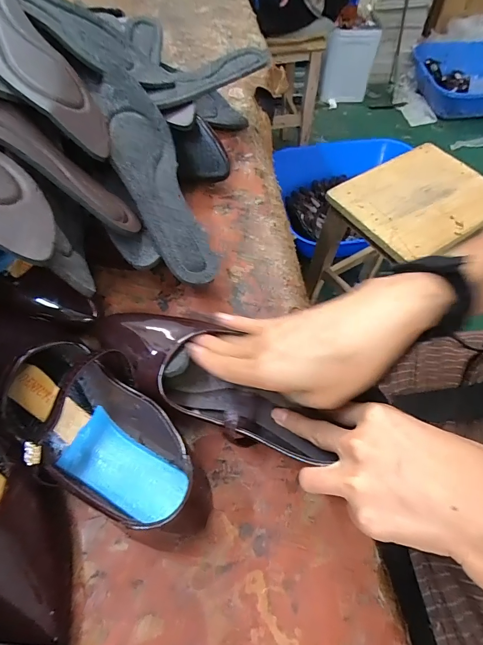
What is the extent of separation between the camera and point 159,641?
0.765 feet

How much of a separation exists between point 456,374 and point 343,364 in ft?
0.721

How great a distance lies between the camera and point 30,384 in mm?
315

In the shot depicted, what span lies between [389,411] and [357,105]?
2034 millimetres

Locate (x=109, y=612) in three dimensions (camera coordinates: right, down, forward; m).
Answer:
(-0.088, 0.194, 0.241)

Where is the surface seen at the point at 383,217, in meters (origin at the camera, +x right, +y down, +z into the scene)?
(0.284, -0.211, 0.722)

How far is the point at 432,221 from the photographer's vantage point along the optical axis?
72.2 centimetres

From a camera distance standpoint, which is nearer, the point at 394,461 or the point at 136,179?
the point at 394,461

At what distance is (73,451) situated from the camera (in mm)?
286

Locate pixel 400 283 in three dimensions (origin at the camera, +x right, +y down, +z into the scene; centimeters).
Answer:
(10.1, -2.5, 22.8)

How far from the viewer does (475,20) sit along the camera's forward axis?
1968mm

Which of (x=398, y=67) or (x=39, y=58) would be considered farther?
(x=398, y=67)

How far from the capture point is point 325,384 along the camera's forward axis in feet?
0.749

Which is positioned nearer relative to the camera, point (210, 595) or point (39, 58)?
point (210, 595)

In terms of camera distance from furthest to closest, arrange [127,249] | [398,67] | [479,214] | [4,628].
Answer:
1. [398,67]
2. [479,214]
3. [127,249]
4. [4,628]

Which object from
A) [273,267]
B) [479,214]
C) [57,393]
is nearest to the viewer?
[57,393]

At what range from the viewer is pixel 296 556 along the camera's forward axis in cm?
25.6

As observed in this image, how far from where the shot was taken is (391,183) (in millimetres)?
767

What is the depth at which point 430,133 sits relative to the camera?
1725 mm

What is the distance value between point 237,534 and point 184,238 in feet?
0.858

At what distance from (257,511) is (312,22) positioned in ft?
4.421

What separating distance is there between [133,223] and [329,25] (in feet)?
3.948

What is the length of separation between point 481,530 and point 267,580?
0.484ft
